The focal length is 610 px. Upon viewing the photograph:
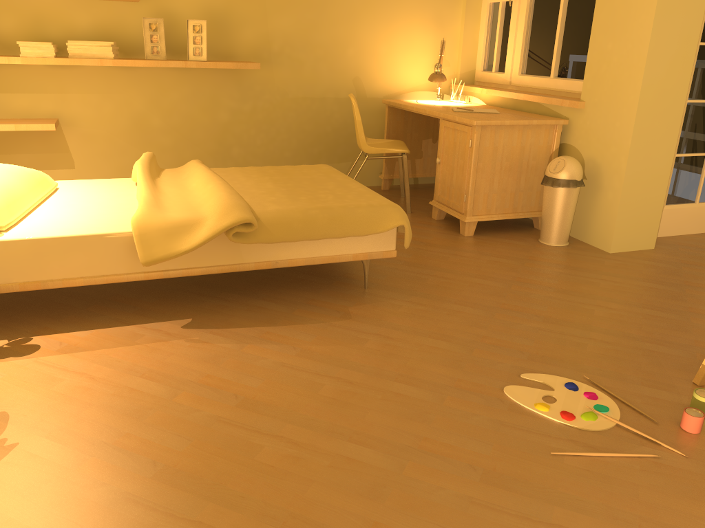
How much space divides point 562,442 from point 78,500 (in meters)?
1.36

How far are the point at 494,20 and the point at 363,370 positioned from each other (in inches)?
142

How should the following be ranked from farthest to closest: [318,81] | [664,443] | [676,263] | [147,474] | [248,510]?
1. [318,81]
2. [676,263]
3. [664,443]
4. [147,474]
5. [248,510]

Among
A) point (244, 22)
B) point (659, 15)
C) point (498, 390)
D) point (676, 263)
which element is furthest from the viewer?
point (244, 22)

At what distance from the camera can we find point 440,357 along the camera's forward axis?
7.64 ft

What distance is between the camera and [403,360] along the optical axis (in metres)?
2.30

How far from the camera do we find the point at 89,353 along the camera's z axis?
7.45ft

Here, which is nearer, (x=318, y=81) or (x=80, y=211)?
(x=80, y=211)

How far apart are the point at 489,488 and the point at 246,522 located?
2.12ft

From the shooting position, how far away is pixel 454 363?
2.29 meters

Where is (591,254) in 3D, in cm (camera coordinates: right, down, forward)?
(141, -6, 361)

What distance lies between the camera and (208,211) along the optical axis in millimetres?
2558

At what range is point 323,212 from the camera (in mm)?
2684

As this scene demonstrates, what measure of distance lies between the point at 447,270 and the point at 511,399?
1.26 metres

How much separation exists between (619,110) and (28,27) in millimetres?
3685

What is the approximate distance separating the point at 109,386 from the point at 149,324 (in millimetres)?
489

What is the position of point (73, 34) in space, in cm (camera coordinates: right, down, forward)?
(-184, -152, 403)

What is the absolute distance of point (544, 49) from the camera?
4246 millimetres

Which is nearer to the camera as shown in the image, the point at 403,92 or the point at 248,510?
the point at 248,510

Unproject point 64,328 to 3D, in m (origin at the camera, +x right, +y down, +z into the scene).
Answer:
(-1.16, 0.26, 2.45)

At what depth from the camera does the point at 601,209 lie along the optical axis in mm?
3666

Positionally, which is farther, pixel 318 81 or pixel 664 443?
pixel 318 81

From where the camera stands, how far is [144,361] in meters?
2.23
